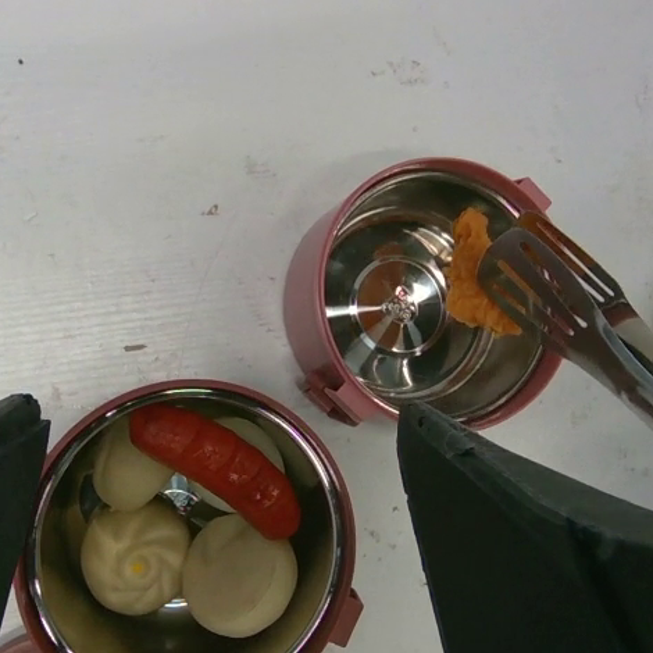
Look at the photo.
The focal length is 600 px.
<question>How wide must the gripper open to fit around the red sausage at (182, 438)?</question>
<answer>roughly 2.6 cm</answer>
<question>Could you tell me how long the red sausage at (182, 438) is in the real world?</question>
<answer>roughly 9.1 cm</answer>
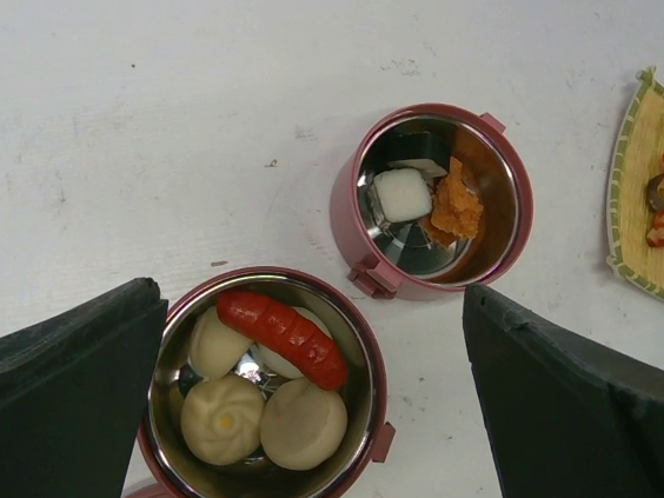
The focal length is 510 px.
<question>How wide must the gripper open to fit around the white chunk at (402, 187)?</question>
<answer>roughly 4.1 cm</answer>
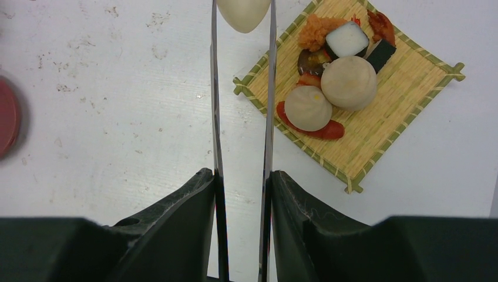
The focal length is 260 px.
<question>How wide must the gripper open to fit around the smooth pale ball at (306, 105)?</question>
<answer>roughly 4.8 cm</answer>
